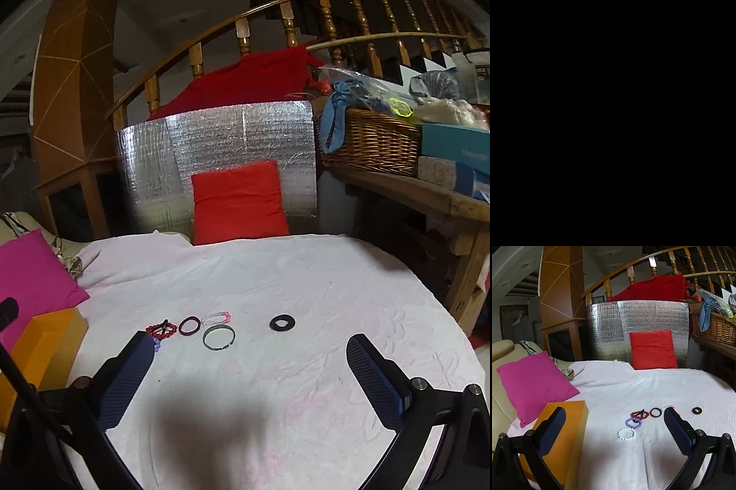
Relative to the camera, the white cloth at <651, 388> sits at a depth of 59.2 centimetres.
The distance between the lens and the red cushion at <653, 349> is 94.3 centimetres.
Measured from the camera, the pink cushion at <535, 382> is 48.3 centimetres away.
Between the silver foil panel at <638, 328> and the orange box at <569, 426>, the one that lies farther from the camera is the silver foil panel.
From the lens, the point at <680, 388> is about 55.2 centimetres away.
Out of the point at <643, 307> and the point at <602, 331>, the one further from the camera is the point at <602, 331>.
